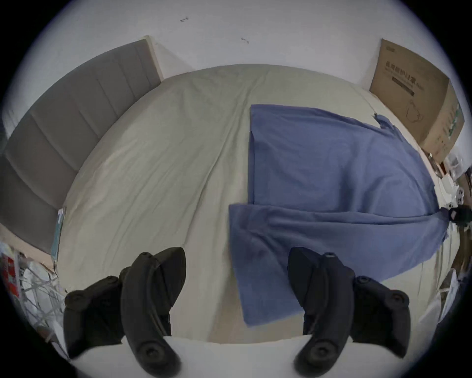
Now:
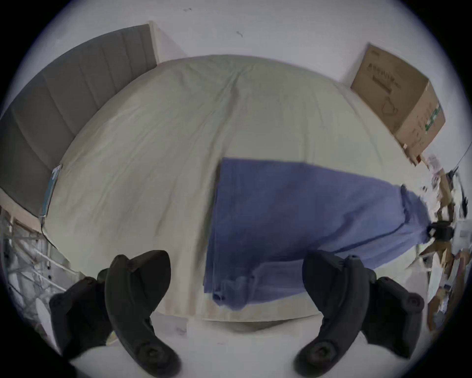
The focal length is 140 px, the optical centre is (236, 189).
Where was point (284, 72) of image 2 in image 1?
[300, 81]
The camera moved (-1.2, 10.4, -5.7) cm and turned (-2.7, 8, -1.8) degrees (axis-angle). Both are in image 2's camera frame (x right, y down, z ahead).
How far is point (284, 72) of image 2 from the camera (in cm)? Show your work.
Match in image 1: (300, 81)
Lens distortion: too large to triangulate
Depth ≈ 47.2 cm
